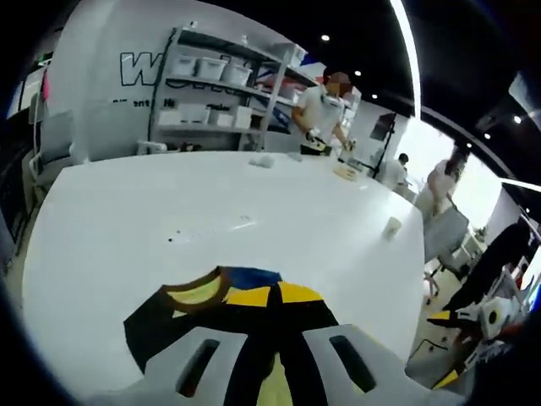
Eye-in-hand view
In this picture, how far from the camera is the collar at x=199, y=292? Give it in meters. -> 0.27 m
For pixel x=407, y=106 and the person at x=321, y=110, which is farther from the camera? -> pixel x=407, y=106
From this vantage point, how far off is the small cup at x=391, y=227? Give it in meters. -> 0.64 m
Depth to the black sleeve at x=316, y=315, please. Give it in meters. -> 0.06 m
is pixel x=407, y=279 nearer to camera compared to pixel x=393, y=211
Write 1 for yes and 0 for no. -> 1
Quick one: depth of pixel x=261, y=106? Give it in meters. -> 2.83 m
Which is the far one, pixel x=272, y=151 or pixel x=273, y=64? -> pixel x=273, y=64
